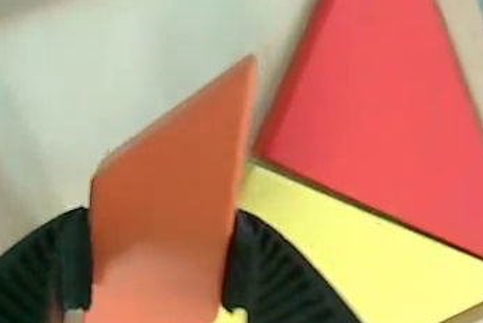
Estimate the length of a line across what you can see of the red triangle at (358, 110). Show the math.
True span ≈ 5.0 cm
Edges: (255, 149), (459, 73)
Apparent span = sqrt((459 - 255)^2 + (149 - 73)^2) = 218 px
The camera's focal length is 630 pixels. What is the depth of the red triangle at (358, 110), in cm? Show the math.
Depth = focal length * true span / apparent span = 630 * 5.0 / 218 = 14.4 cm
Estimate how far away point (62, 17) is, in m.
0.139
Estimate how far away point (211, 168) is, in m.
0.106
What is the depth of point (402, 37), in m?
0.142
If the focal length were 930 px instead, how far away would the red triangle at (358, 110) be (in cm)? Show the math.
Depth = focal length * true span / apparent span = 930 * 5.0 / 218 = 21.3 cm
